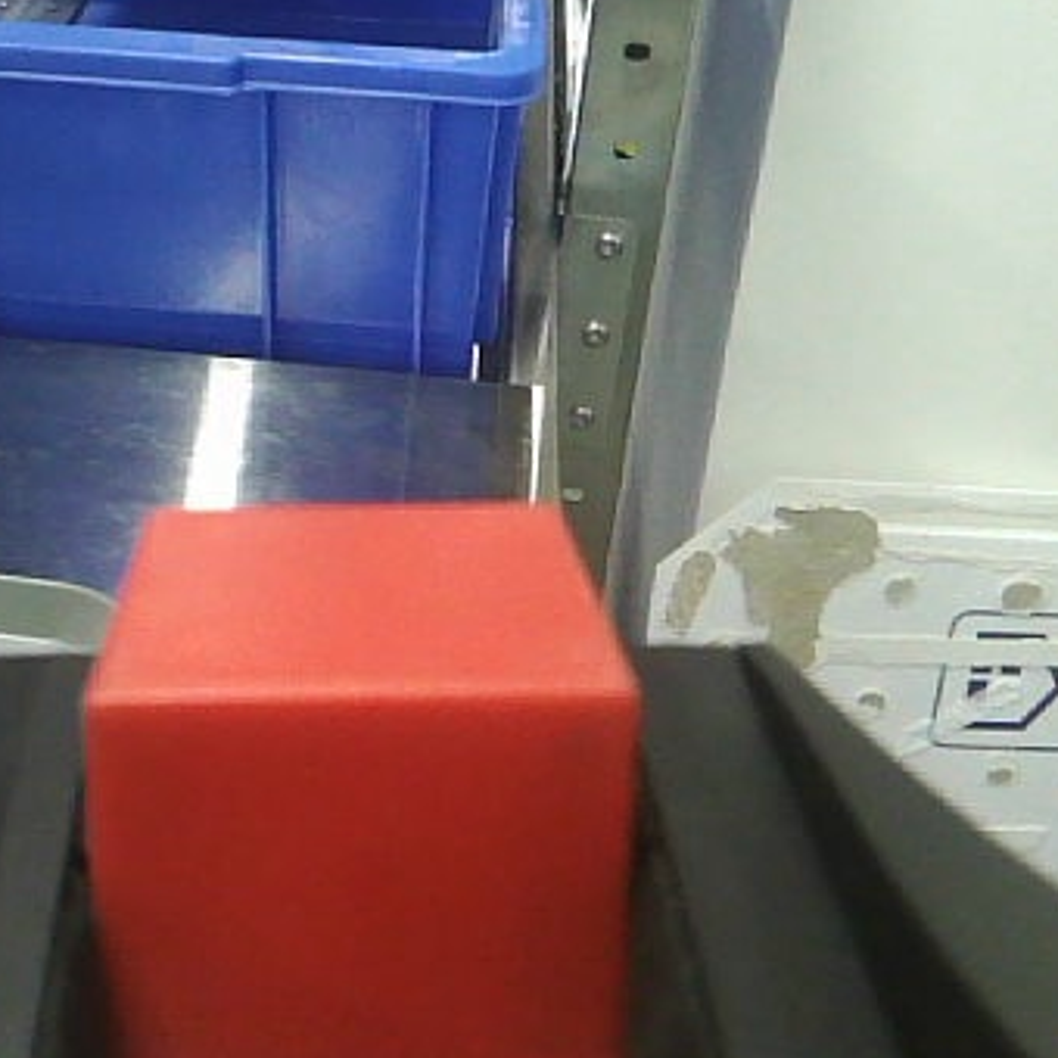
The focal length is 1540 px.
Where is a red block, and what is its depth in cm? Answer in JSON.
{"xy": [365, 714], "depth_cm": 9.0}
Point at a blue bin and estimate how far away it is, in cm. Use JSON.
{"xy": [253, 163], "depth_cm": 61.5}
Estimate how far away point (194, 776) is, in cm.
8.9
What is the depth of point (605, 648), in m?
0.098
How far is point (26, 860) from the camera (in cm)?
9.0
